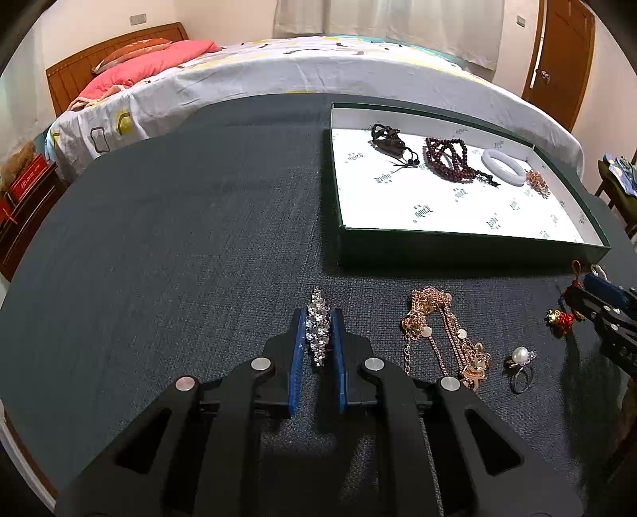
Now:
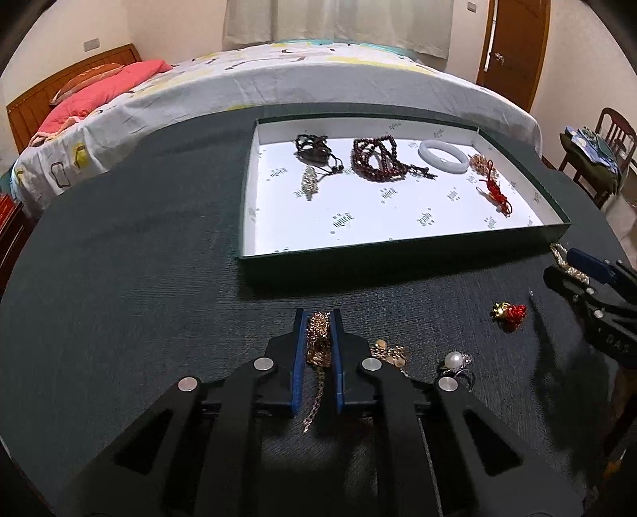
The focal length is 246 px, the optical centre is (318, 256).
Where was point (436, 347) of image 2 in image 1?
[503, 342]
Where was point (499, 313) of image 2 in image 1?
[552, 319]
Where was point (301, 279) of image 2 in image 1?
[392, 262]
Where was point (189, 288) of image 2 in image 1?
[266, 259]
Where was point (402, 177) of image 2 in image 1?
[471, 181]
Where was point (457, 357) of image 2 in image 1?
[523, 352]
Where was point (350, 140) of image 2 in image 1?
[421, 138]
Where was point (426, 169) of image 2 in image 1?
[491, 177]
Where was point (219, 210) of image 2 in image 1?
[296, 185]
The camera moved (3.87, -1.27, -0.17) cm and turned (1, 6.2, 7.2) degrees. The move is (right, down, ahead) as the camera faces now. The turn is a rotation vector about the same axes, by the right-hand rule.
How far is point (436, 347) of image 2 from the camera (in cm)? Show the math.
Match in image 1: (503, 342)
Lens distortion: too large to triangulate
Depth by eye ≈ 12.7 cm
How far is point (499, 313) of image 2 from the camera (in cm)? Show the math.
Match in image 1: (552, 319)
Lens distortion: too large to triangulate
Depth by eye ≈ 13.4 cm
